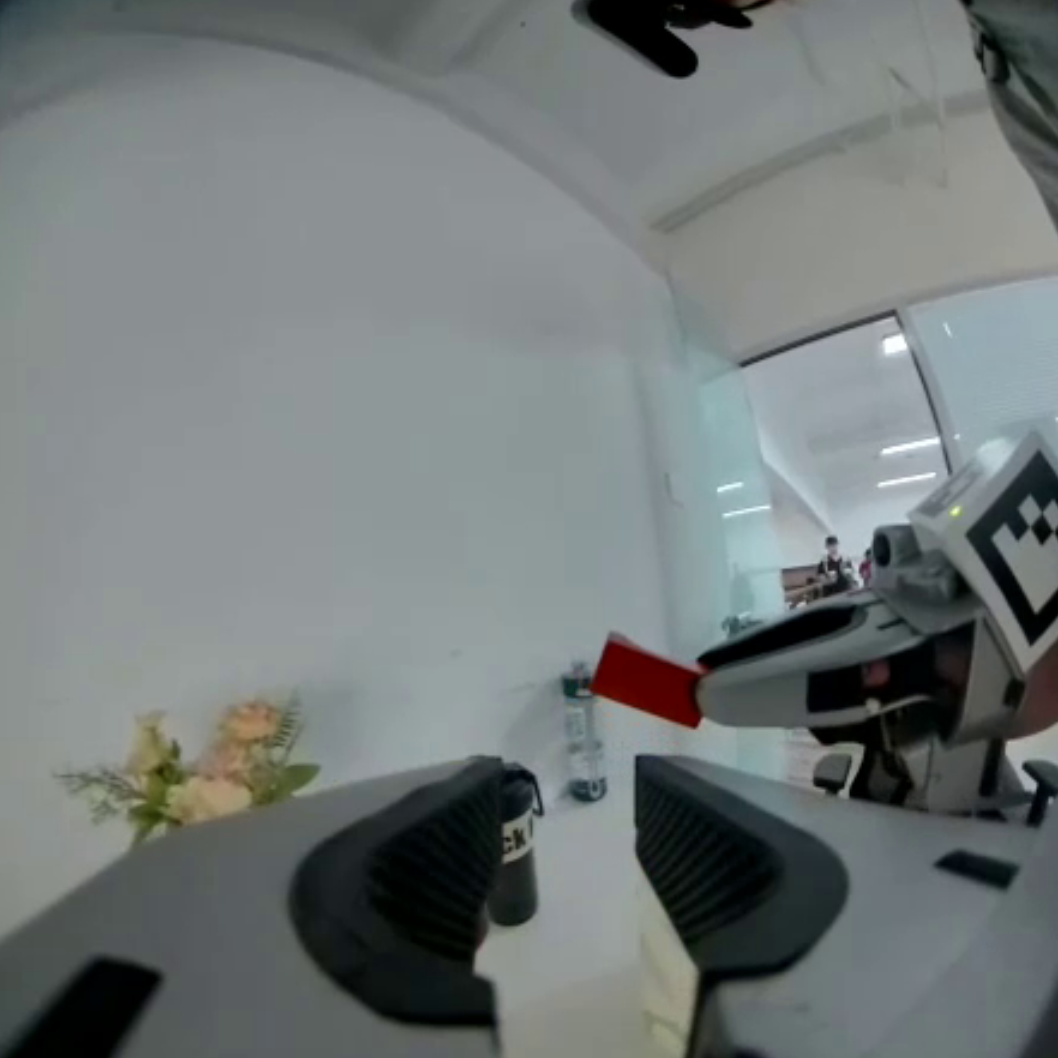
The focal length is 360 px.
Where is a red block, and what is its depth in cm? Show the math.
Position in the image: (641, 680)
Edge pixels: (597, 661), (693, 698)
Size in the image = √((693 − 597)² + (698 − 661)²) = 103 px
True size ≈ 5.2 cm
Distance from the camera = focal length × true size / size in the image = 360 × 5.2 / 103 = 18.2 cm
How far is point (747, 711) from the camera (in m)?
0.152
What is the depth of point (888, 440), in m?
3.108
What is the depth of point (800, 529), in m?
4.286
